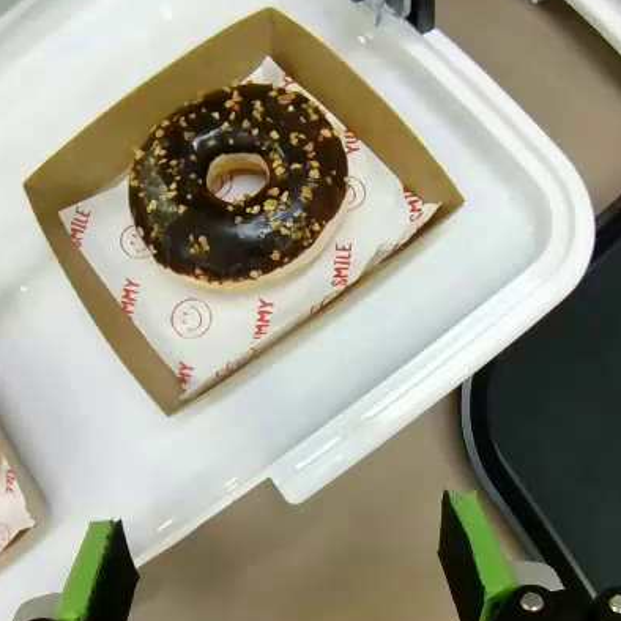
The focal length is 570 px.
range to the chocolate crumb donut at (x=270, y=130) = 21.7 centimeters
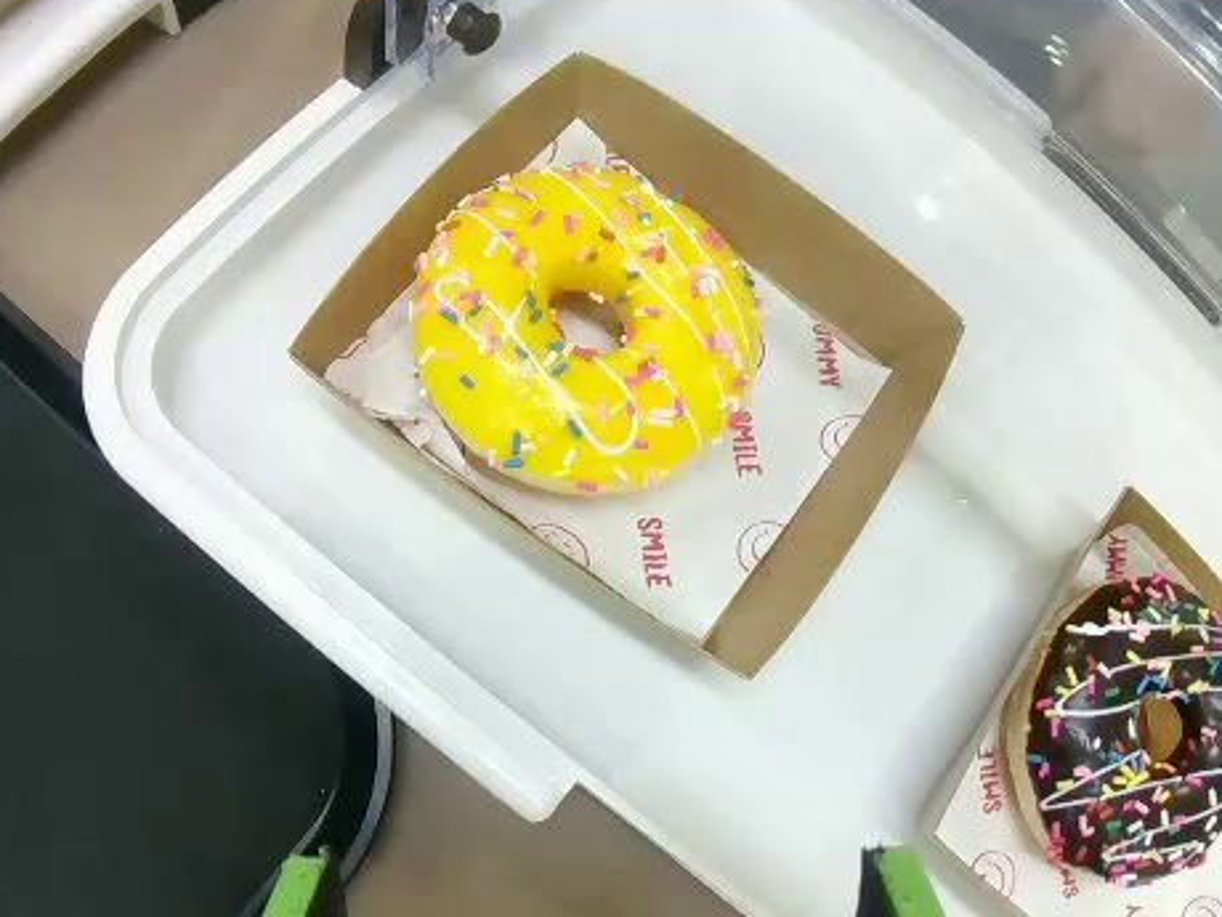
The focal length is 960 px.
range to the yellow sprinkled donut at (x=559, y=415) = 22.9 centimeters
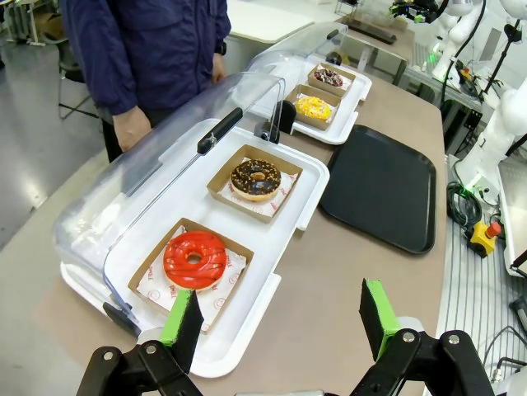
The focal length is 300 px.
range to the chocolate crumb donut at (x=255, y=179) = 54.3 centimeters
